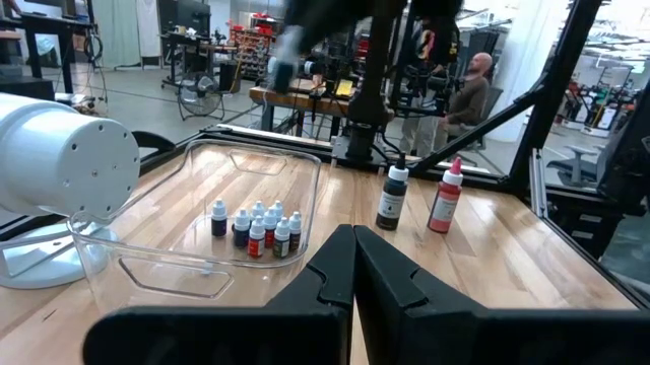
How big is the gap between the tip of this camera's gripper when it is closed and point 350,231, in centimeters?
1.3

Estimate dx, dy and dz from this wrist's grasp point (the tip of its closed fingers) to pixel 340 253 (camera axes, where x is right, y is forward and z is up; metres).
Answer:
(-0.007, -0.029, 0.002)

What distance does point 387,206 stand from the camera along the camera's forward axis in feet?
1.68

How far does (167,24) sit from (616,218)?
4481mm

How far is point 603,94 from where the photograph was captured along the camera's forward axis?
127.24 inches

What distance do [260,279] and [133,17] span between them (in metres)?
4.53

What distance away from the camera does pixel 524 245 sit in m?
0.54

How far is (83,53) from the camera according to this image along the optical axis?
3.33 metres

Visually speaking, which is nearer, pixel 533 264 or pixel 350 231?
pixel 350 231

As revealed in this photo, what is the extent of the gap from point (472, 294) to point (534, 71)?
4113mm

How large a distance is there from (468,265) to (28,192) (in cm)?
50.3

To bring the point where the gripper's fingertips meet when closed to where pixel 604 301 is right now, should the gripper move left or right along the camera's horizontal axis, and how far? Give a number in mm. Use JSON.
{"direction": "right", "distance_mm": 353}

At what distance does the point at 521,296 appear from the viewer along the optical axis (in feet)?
1.34

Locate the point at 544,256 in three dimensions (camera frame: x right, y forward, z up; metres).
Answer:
(0.345, 0.518, -0.111)

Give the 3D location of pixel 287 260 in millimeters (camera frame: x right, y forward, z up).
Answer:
(-45, 375, -84)

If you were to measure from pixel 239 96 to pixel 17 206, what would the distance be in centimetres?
375.1

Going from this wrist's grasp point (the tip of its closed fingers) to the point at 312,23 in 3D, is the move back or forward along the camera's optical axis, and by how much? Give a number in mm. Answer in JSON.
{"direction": "forward", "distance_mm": 124}

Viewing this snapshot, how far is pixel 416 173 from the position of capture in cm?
80.7

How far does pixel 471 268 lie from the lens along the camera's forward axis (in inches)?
18.03

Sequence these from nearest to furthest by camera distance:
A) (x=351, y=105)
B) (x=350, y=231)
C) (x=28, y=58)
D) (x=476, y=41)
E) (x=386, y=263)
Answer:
(x=386, y=263)
(x=350, y=231)
(x=351, y=105)
(x=28, y=58)
(x=476, y=41)

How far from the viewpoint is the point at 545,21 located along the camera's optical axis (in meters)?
3.48

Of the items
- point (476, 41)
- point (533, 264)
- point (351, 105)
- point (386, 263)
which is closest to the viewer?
point (386, 263)

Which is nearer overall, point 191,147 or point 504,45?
point 191,147

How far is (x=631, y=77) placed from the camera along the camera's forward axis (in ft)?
10.17

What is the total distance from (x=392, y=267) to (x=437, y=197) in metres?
0.48

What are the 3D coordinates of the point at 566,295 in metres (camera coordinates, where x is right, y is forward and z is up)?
(0.312, 0.426, -0.144)
